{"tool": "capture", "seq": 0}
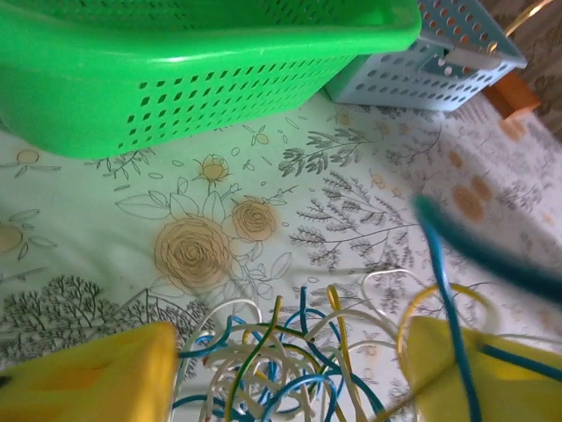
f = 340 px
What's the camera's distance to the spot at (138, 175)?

The depth is 18.0 centimetres.

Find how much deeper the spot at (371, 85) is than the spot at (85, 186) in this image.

Looks like 12.2 centimetres.

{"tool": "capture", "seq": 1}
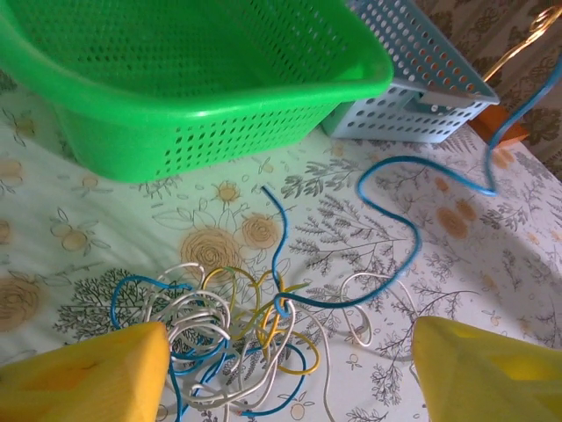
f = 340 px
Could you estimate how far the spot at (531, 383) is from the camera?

6.0 centimetres.

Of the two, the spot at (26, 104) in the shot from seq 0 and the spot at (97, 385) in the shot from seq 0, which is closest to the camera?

The spot at (97, 385) in the shot from seq 0 is nearer the lens.

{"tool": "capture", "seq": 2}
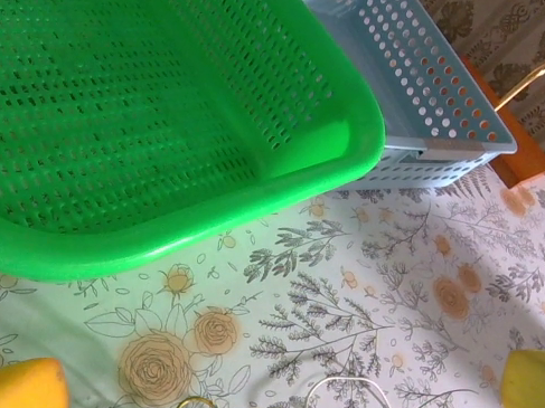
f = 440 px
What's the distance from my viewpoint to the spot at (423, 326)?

34.0 centimetres from the camera.

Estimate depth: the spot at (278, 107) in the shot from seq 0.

Roughly 23.3 centimetres from the viewpoint.

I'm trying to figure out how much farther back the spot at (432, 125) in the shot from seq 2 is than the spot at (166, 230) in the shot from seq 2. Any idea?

by 30.9 centimetres

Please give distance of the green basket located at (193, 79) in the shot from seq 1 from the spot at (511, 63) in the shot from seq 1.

61.3 centimetres or so.

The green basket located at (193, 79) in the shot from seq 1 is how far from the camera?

30.5 centimetres or so.

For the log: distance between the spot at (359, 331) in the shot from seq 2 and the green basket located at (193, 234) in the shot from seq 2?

Close to 18.3 centimetres.

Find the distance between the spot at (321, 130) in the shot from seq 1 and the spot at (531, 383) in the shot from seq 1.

approx 31.2 centimetres

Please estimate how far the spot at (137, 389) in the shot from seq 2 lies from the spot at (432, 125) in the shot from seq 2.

~39.7 centimetres

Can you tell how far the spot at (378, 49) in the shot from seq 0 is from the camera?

The camera is 17.0 centimetres from the spot at (378, 49) in the shot from seq 0.

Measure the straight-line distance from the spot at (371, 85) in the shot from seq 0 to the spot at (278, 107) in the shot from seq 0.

Around 10.0 centimetres, point to point.

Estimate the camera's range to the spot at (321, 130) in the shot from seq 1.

Somewhere near 35.0 centimetres.

